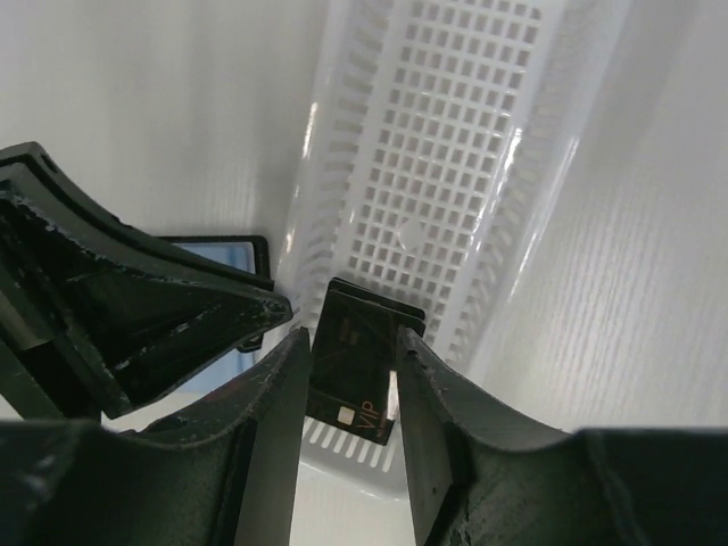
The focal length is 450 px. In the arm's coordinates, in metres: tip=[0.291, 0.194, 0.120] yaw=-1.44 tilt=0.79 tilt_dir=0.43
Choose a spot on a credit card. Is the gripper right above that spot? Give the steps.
Credit card: at (355, 393)
Going straight down, the gripper lands at: (409, 290)
Error right in the picture ≈ -0.028 m
Error up in the picture ≈ -0.061 m
Picture right, in the arm's axes = (cos(yaw), sin(yaw)) = (cos(-1.44), sin(-1.44)) = (0.130, -0.991)
Picture up, in the arm's axes = (-sin(yaw), cos(yaw)) = (0.991, 0.130)
Move = error right · picture right + error up · picture up = -0.028 · (0.130, -0.991) + (-0.061) · (0.991, 0.130) = (-0.064, 0.020) m
Target = tip + move = (0.291, 0.194) + (-0.064, 0.020) = (0.227, 0.214) m
Distance to move = √((-0.064)² + 0.020²) = 0.067 m
Lined up (within 0.02 m)? 0.067 ≥ 0.02, so no
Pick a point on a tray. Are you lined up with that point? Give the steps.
Tray: at (455, 149)
Going straight down, the gripper lands at: (409, 290)
Error right in the picture ≈ 0.024 m
Error up in the picture ≈ 0.075 m
Picture right, in the arm's axes = (cos(yaw), sin(yaw)) = (cos(-1.44), sin(-1.44)) = (0.130, -0.991)
Picture up, in the arm's axes = (-sin(yaw), cos(yaw)) = (0.991, 0.130)
Move = error right · picture right + error up · picture up = 0.024 · (0.130, -0.991) + 0.075 · (0.991, 0.130) = (0.077, -0.014) m
Target = tip + move = (0.291, 0.194) + (0.077, -0.014) = (0.368, 0.180) m
Distance to move = √(0.077² + (-0.014)²) = 0.078 m
Lined up (within 0.02 m)? 0.078 ≥ 0.02, so no
